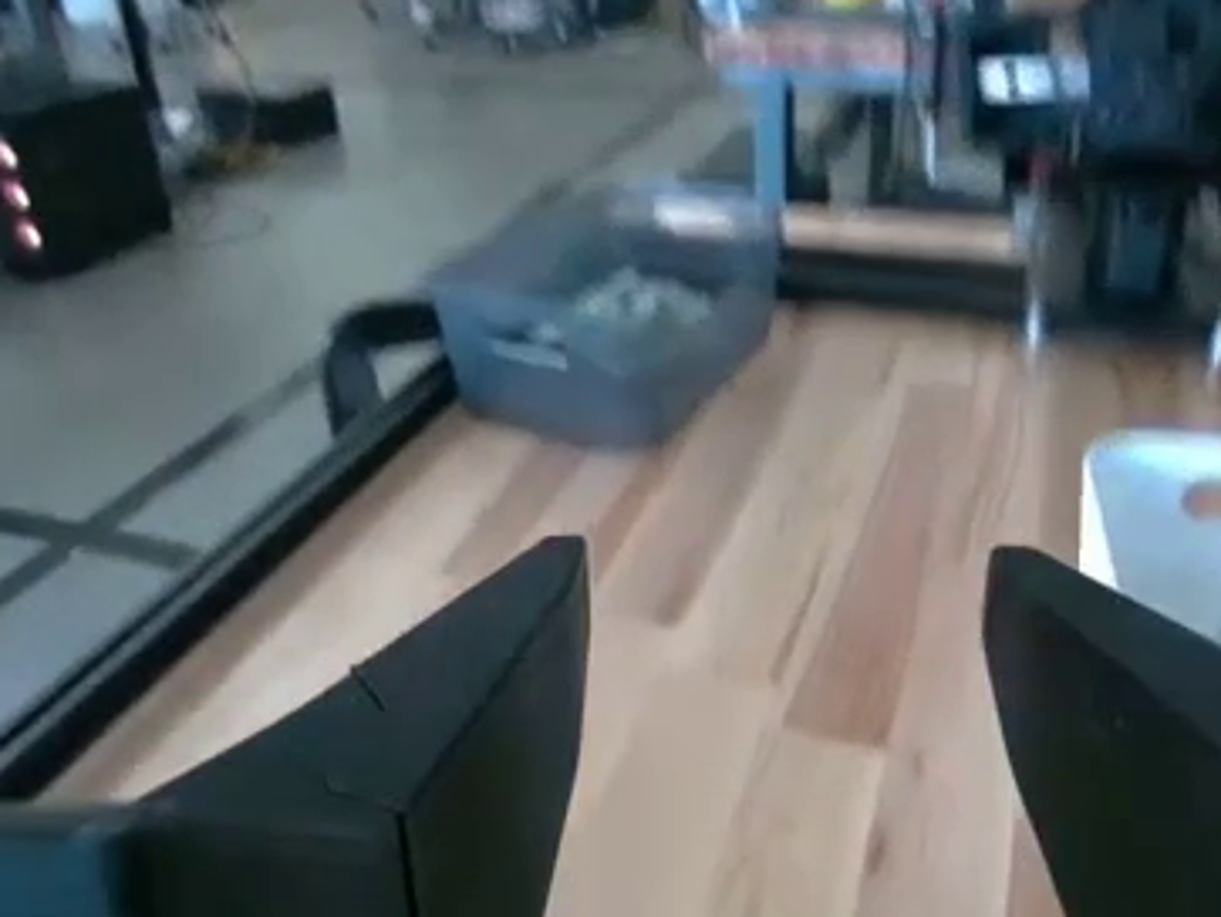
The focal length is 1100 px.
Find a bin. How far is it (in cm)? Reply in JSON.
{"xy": [602, 352], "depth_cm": 54.5}
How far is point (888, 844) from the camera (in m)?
0.346
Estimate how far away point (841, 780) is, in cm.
37.1
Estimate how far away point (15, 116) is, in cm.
309.2
